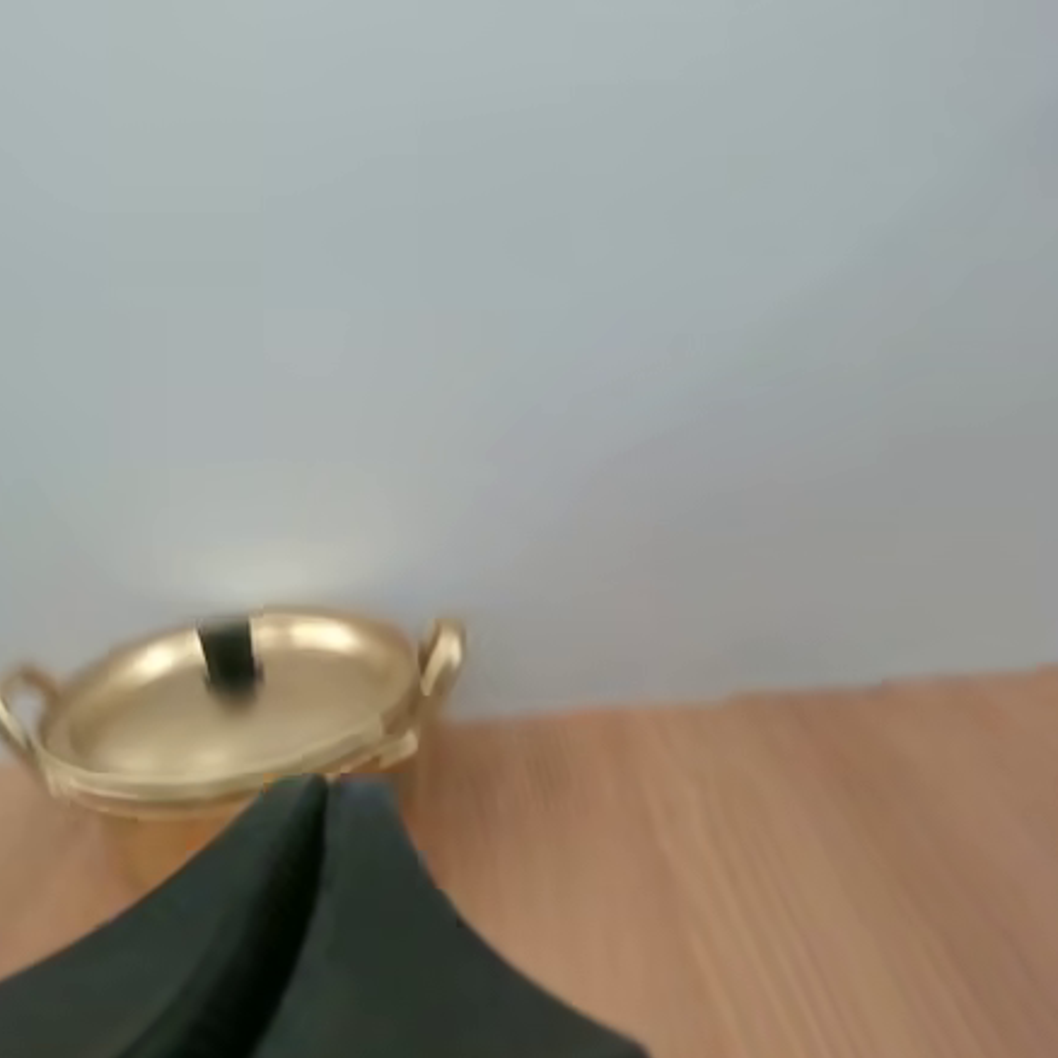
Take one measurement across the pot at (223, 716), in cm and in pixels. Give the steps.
True span ≈ 16.7 cm
Opposite edges: (43, 784), (447, 688)
Span in pixels = √((447 - 43)² + (784 - 688)²) = 415 px
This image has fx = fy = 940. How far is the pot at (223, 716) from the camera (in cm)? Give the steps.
Distance = focal length · true span / span in pixels = 940 · 16.7 / 415 = 37.8 cm
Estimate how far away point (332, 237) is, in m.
0.43
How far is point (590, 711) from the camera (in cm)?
51.2
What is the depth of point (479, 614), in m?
0.50
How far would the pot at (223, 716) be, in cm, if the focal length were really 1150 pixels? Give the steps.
Distance = focal length · true span / span in pixels = 1150 · 16.7 / 415 = 46.3 cm
